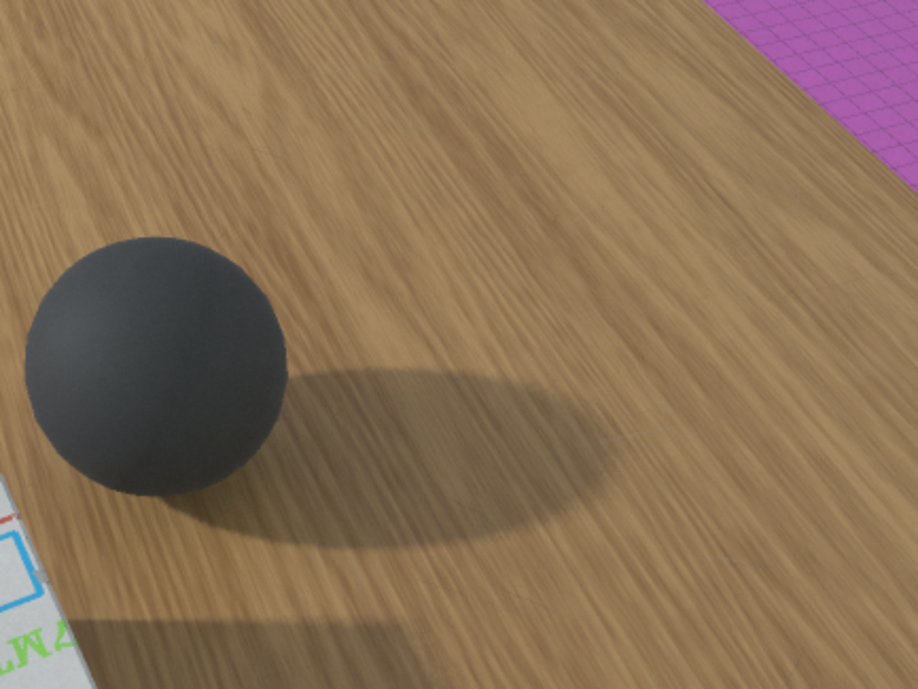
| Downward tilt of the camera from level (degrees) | 42 |
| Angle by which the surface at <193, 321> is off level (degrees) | 36 |
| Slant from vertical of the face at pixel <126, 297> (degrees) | 71 |
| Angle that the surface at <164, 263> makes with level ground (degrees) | 9 |
